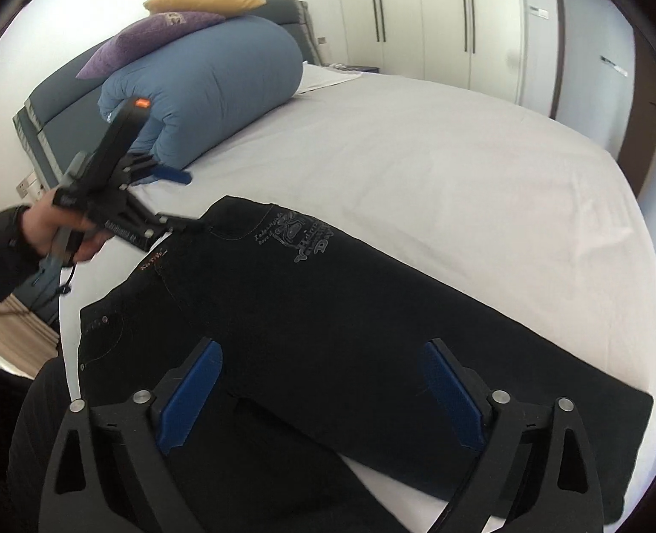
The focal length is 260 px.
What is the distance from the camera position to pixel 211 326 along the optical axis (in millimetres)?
243

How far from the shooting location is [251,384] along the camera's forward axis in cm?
19.9

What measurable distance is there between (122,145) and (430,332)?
28.1 centimetres

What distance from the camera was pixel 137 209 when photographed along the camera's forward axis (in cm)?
17.5

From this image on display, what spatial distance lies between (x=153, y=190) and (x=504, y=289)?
0.710 meters

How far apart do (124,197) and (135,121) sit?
0.245 ft

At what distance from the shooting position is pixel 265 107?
0.674m

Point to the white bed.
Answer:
[414,173]

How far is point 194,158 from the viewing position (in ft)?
1.873

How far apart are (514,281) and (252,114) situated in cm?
73.8

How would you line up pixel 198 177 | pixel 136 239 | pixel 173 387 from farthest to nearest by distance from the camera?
pixel 198 177 > pixel 136 239 > pixel 173 387

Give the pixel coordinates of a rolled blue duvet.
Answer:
(209, 83)

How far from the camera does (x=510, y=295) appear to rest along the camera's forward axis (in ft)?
0.771

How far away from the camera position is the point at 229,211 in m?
0.329

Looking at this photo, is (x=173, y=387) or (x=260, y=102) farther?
(x=260, y=102)

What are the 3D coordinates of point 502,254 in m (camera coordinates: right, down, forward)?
(0.211, -0.016, 0.270)

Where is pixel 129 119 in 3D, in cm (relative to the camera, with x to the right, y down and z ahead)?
(-12.8, -9.7, 11.4)

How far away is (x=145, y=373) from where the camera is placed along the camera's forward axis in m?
0.209

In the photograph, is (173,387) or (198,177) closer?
(173,387)
